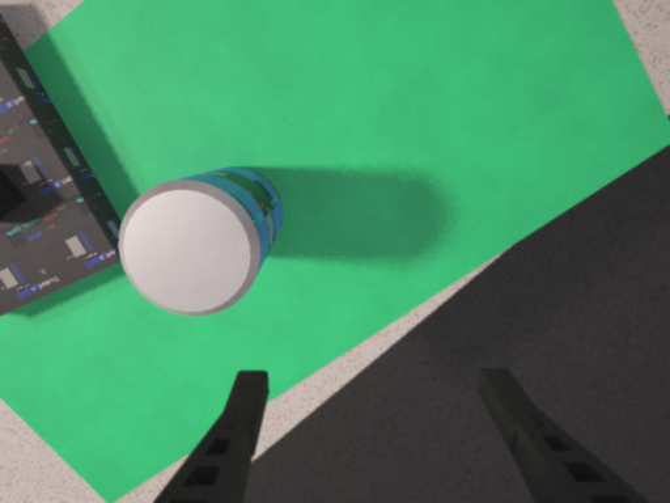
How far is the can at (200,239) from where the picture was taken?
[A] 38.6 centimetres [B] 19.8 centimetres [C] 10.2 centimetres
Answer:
[B]
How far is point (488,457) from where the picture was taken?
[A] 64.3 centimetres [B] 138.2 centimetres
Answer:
[B]
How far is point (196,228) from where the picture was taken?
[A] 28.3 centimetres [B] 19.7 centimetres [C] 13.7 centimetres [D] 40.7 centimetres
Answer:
[B]
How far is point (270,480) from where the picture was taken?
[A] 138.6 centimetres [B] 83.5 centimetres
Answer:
[A]
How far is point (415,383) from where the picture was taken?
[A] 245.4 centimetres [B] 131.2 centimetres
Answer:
[B]
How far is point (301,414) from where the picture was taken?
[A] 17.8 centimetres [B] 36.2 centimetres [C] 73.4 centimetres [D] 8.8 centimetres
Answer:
[B]
